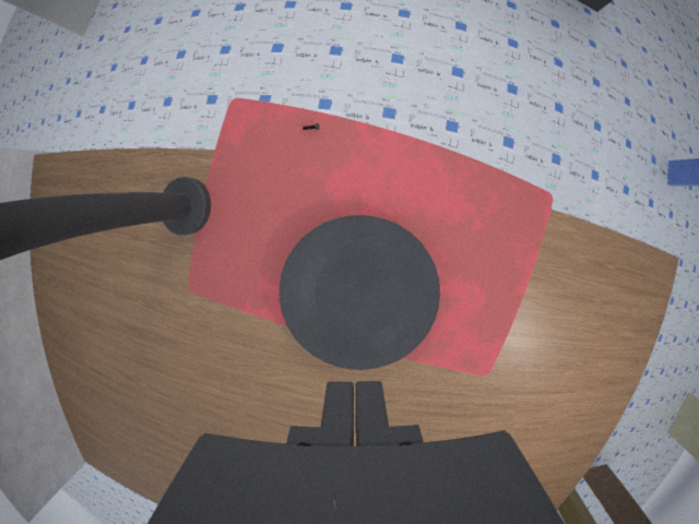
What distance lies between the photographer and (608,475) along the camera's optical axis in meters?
1.279

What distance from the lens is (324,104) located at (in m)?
1.111

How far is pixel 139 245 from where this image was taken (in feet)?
1.430

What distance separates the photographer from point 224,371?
46.8 centimetres

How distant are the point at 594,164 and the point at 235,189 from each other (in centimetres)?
157.2

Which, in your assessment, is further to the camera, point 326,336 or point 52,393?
point 52,393

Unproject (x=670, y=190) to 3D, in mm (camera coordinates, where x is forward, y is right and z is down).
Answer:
(1041, 1974, -441)

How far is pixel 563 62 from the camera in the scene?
0.989m

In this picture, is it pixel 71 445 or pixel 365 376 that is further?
pixel 71 445

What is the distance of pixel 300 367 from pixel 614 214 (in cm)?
163.8

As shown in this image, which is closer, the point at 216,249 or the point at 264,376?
the point at 216,249

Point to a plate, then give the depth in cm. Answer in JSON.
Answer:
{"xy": [359, 292], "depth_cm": 42.4}

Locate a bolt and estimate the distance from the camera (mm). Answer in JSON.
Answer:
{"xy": [311, 127], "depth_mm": 383}

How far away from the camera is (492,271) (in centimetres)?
41.3

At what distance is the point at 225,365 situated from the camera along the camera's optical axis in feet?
1.526

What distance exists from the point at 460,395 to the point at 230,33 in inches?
64.23

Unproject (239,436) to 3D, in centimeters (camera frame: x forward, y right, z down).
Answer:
(49.5, -21.6, 34.3)

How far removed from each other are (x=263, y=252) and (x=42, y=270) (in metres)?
0.644

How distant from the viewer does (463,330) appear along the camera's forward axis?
0.431 metres
